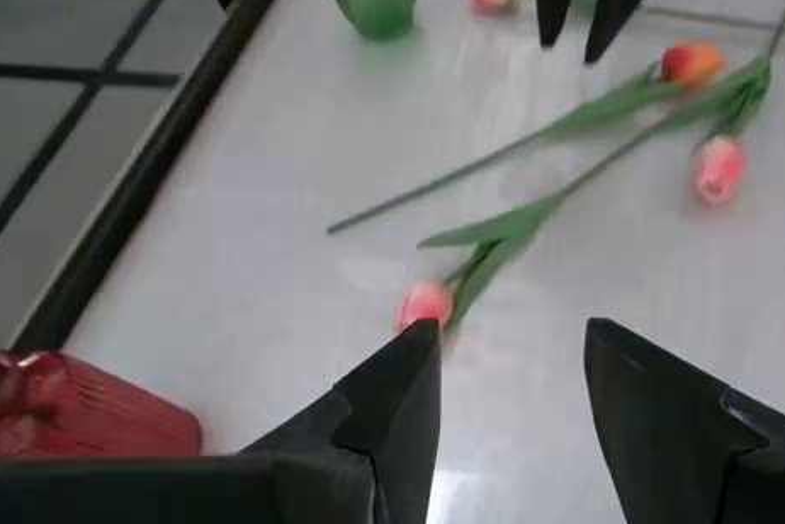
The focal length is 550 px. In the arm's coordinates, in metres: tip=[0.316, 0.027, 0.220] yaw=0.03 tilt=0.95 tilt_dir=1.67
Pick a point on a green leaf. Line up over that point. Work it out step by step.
Green leaf: at (522, 218)
Where the gripper would land: (527, 519)
Gap right in the image ≈ 0.008 m
Gap up in the image ≈ 0.183 m
Image right, in the arm's axes = (cos(yaw), sin(yaw)) = (cos(0.03), sin(0.03)) = (1.000, 0.030)
Image up, in the arm's axes = (-sin(yaw), cos(yaw)) = (-0.030, 1.000)
Move = gap right · image right + gap up · image up = 0.008 · (1.000, 0.030) + 0.183 · (-0.030, 1.000) = (0.003, 0.183) m
New position = tip + move = (0.316, 0.027) + (0.003, 0.183) = (0.319, 0.210) m
Length of the move = √(0.003² + 0.183²) = 0.183 m
Lined up before the move (within 0.02 m)? 0.183 ≥ 0.02, so no
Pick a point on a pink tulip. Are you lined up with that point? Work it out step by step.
Pink tulip: at (719, 159)
Where the gripper would land: (527, 519)
Gap right in the image ≈ 0.139 m
Gap up in the image ≈ 0.204 m
Image right, in the arm's axes = (cos(yaw), sin(yaw)) = (cos(0.03), sin(0.03)) = (1.000, 0.030)
Image up, in the arm's axes = (-sin(yaw), cos(yaw)) = (-0.030, 1.000)
Move = gap right · image right + gap up · image up = 0.139 · (1.000, 0.030) + 0.204 · (-0.030, 1.000) = (0.133, 0.208) m
New position = tip + move = (0.316, 0.027) + (0.133, 0.208) = (0.449, 0.235) m
Length of the move = √(0.133² + 0.208²) = 0.247 m
Lined up (within 0.02 m)? 0.247 ≥ 0.02, so no
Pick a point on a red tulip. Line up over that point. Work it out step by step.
Red tulip: at (692, 60)
Where the gripper would land: (527, 519)
Gap right in the image ≈ 0.145 m
Gap up in the image ≈ 0.304 m
Image right, in the arm's axes = (cos(yaw), sin(yaw)) = (cos(0.03), sin(0.03)) = (1.000, 0.030)
Image up, in the arm's axes = (-sin(yaw), cos(yaw)) = (-0.030, 1.000)
Move = gap right · image right + gap up · image up = 0.145 · (1.000, 0.030) + 0.304 · (-0.030, 1.000) = (0.136, 0.308) m
New position = tip + move = (0.316, 0.027) + (0.136, 0.308) = (0.452, 0.335) m
Length of the move = √(0.136² + 0.308²) = 0.337 m
Lined up before the move (within 0.02 m)? 0.337 ≥ 0.02, so no
